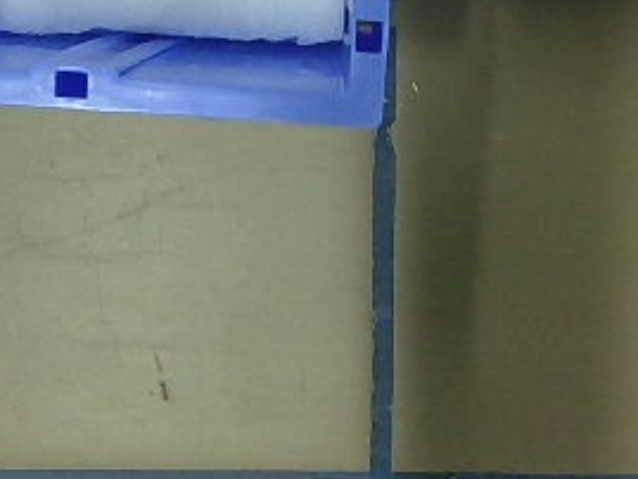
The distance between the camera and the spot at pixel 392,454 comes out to 531 millimetres.
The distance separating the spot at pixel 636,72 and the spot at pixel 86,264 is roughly 264 millimetres.
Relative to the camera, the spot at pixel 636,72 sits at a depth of 485 millimetres.
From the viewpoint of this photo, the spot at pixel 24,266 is 511 millimetres away.
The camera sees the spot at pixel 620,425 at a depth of 525 millimetres.
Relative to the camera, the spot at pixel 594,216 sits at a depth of 502 millimetres.
